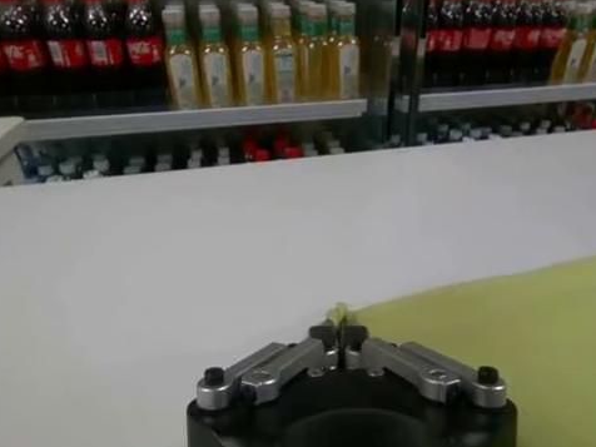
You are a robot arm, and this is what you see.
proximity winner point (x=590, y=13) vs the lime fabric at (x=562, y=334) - the lime fabric at (x=562, y=334)
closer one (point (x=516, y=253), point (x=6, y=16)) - point (x=516, y=253)
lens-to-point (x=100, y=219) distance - 34.4 cm
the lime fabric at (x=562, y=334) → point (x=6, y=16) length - 94.9 cm
